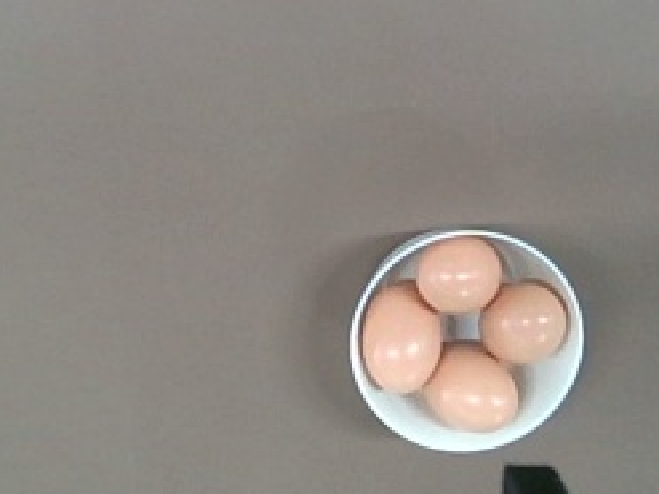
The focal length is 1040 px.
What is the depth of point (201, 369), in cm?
56.9
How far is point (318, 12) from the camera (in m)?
0.54
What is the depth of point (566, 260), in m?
0.56
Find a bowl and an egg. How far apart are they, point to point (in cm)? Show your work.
Bowl: pixel (545, 380), depth ≈ 52.8 cm
Egg: pixel (468, 393), depth ≈ 51.4 cm
Difference across the image ≈ 4.3 cm
Depth difference = 52.8 - 51.4 = 1.4 cm
Total distance = √(difference across the image² + depth difference²) = √(4.3² + 1.4²) = 4.5 cm
